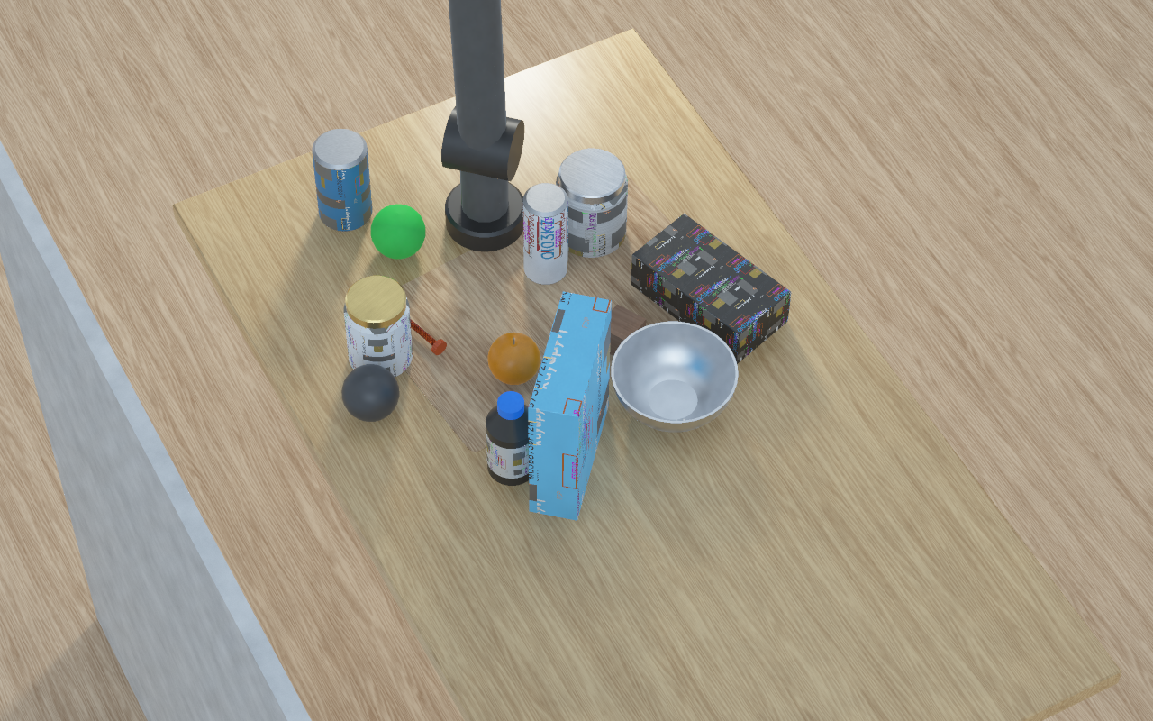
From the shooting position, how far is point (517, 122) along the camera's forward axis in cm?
304.9

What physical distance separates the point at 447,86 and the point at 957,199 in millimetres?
892

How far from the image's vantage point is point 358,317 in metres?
2.954

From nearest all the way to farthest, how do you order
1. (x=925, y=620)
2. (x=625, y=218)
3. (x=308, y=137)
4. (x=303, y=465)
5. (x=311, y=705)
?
(x=925, y=620) < (x=625, y=218) < (x=311, y=705) < (x=303, y=465) < (x=308, y=137)

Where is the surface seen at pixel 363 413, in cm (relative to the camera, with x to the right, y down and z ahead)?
(-24.4, 6.0, 296.6)

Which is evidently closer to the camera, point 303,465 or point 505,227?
point 505,227

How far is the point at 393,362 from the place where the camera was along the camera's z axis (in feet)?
9.887

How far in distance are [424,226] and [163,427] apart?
3.367 ft

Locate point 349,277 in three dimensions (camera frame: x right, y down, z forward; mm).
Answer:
(-274, -101, 3136)

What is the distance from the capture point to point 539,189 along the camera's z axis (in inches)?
119.87

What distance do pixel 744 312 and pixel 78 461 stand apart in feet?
2.818

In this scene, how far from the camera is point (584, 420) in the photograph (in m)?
2.816

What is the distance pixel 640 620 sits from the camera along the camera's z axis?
2847 mm

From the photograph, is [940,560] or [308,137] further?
[308,137]

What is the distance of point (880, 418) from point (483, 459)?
18.29 inches

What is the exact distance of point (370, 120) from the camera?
440.4 centimetres

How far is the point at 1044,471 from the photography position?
13.043 feet
